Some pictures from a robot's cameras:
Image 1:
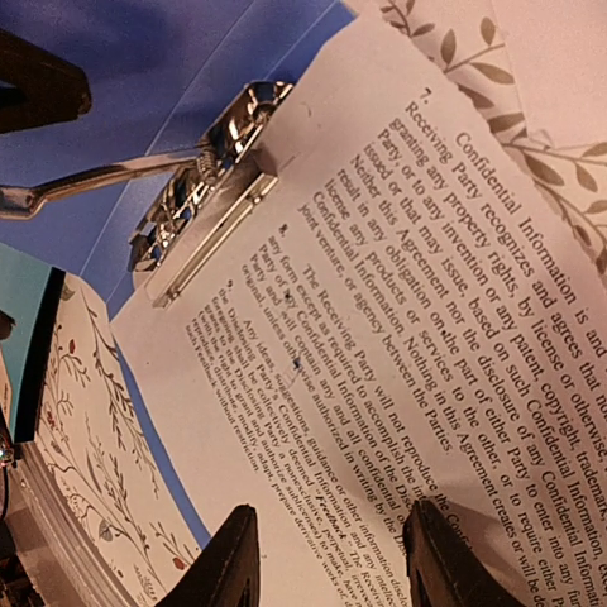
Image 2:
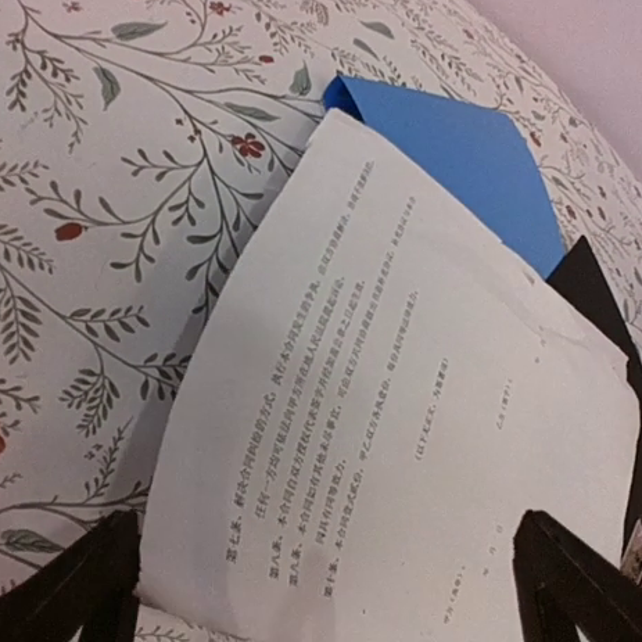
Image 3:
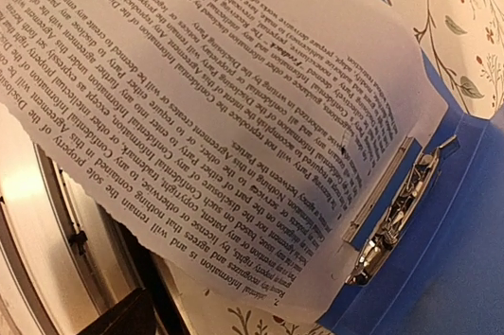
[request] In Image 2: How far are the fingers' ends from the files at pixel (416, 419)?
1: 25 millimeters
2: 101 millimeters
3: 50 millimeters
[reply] 2
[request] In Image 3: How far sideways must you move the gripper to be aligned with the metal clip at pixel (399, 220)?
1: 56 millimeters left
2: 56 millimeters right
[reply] 2
